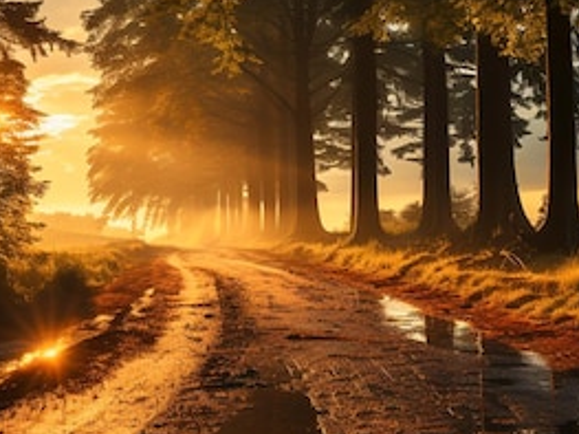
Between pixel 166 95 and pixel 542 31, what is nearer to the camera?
pixel 542 31

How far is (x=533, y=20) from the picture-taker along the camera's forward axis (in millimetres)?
16525

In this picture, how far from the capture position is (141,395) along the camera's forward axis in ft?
22.7

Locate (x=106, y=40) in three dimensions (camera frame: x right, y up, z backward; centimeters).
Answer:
(-821, 794, -3629)

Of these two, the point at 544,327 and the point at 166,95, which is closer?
the point at 544,327

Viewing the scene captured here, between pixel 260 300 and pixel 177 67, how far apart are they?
20.0 metres

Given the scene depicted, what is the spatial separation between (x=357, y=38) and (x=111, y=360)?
21.1m

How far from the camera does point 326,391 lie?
6.85 metres

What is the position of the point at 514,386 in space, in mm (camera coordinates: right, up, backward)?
(1926, -1450, -6884)

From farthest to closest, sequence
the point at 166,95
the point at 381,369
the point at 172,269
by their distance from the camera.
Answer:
the point at 166,95 > the point at 172,269 > the point at 381,369

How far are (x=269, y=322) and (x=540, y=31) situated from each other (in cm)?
931

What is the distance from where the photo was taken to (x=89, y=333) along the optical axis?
11230 millimetres

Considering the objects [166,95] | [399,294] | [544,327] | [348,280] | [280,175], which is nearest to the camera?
[544,327]

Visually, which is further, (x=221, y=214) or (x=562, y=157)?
(x=221, y=214)

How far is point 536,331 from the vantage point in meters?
10.2

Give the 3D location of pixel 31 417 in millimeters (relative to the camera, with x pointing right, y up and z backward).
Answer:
(-1971, -1534, -6270)

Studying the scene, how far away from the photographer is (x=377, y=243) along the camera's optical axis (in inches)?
989

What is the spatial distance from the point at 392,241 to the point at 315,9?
1198cm

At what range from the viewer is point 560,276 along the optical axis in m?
12.8

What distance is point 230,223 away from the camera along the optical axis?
68880 mm

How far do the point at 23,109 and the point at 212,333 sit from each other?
39.4ft

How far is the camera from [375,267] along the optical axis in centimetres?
2032

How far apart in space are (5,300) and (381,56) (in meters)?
25.5
